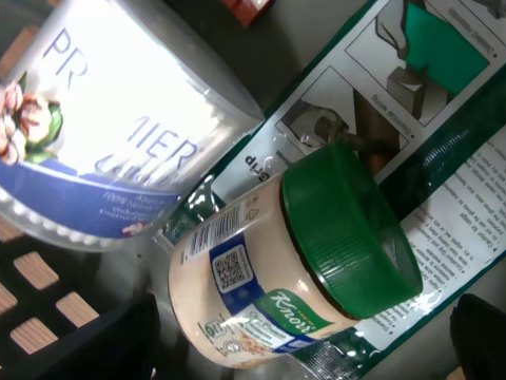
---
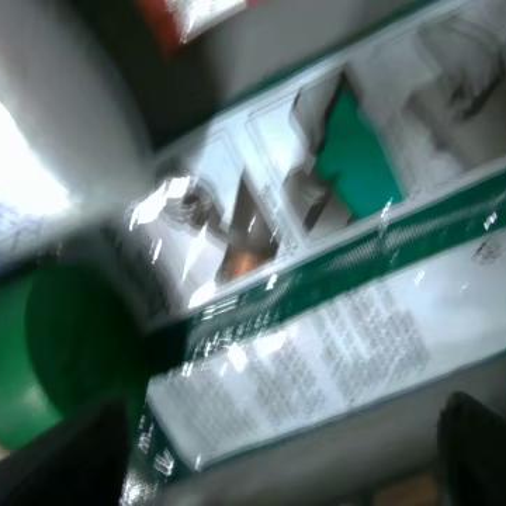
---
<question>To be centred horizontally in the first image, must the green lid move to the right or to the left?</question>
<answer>left</answer>
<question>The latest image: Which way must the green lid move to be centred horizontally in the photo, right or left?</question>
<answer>right</answer>
